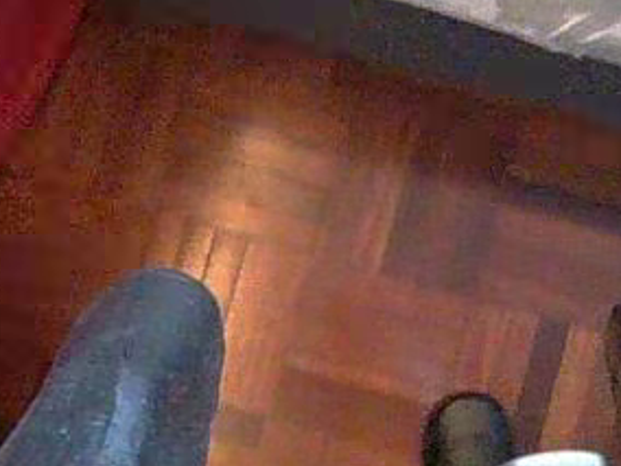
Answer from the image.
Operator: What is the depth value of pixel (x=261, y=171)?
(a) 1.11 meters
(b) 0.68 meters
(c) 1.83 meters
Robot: (b) 0.68 meters
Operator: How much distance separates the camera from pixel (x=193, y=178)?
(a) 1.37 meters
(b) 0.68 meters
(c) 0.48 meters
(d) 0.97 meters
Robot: (b) 0.68 meters
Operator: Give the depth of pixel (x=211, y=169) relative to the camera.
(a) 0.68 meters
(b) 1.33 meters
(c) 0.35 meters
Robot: (a) 0.68 meters
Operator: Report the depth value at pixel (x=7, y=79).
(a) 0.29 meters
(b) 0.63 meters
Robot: (b) 0.63 meters
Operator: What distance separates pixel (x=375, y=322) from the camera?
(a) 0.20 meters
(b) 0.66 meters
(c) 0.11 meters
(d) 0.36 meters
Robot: (b) 0.66 meters
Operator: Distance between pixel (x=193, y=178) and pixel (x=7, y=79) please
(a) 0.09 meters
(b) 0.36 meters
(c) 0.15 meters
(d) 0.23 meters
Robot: (c) 0.15 meters
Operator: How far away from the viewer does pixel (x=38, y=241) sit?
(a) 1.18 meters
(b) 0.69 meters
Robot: (b) 0.69 meters
